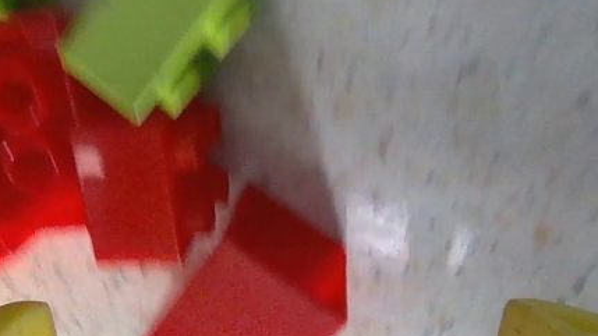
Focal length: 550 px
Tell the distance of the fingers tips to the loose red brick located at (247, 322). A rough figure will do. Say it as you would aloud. One inch
